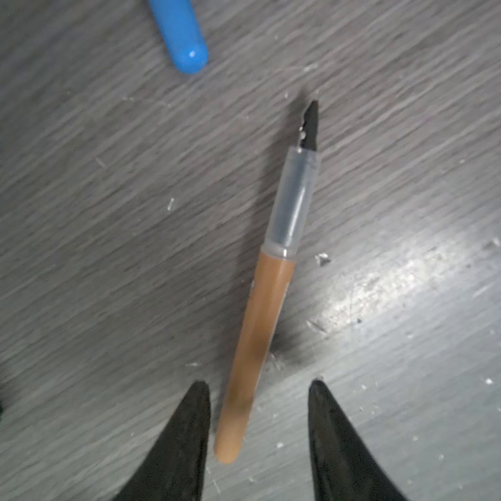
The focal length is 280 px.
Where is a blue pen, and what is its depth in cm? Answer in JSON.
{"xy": [183, 39], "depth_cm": 7.4}
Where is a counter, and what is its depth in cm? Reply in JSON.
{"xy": [452, 261], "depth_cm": 9.7}
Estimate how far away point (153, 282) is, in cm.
9.7
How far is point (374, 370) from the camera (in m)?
0.11
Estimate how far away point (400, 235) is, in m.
0.10
